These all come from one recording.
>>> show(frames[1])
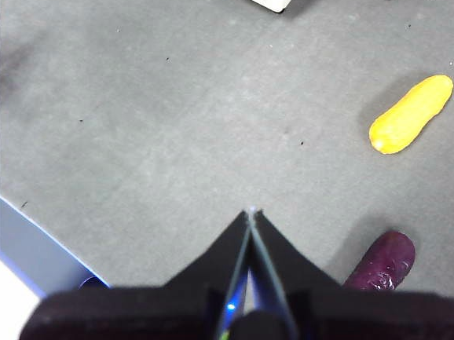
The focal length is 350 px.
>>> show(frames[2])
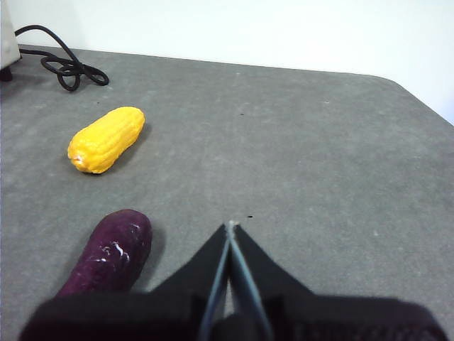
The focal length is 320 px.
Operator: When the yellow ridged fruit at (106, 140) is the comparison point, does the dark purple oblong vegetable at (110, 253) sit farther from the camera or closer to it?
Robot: Closer.
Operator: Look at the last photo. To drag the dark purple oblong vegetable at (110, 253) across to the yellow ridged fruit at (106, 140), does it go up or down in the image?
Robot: Up.
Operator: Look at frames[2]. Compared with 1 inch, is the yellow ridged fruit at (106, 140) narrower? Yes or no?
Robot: No.
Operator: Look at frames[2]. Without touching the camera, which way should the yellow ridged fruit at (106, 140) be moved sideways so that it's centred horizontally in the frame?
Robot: Right.
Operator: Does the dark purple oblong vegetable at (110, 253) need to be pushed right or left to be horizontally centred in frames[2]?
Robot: Right.
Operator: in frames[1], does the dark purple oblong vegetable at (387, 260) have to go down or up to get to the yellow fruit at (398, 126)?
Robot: Up.
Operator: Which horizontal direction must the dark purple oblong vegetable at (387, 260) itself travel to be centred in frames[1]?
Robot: Left.
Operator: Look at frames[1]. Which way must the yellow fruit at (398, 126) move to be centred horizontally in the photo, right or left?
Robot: Left.
